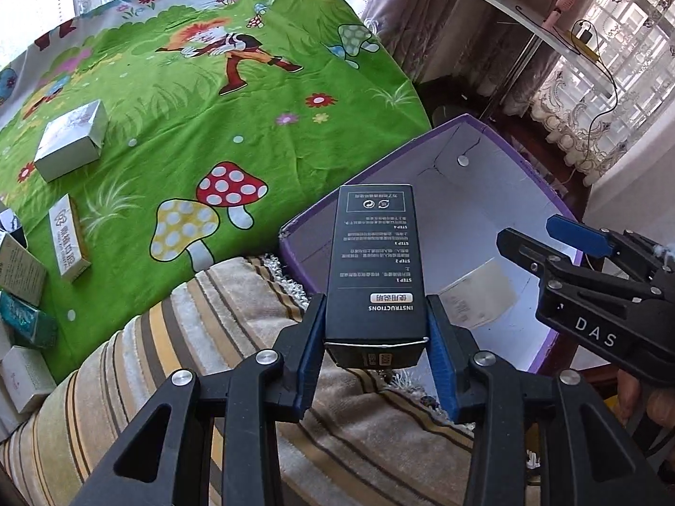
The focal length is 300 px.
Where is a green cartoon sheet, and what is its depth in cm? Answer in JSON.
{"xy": [198, 94], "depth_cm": 27.2}
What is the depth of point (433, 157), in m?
0.420
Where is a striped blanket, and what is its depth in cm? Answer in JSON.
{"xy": [225, 353], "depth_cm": 11.8}
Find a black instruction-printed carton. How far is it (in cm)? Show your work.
Position in the image: (376, 257)
Edges: (328, 277), (423, 277)
Size in pixels = 423 − 328 = 95 px
Actual size ≈ 3.7 cm
Depth = focal length × actual size ÷ size in pixels = 300 × 3.7 ÷ 95 = 11.7 cm
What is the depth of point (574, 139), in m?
1.292
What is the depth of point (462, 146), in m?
0.403
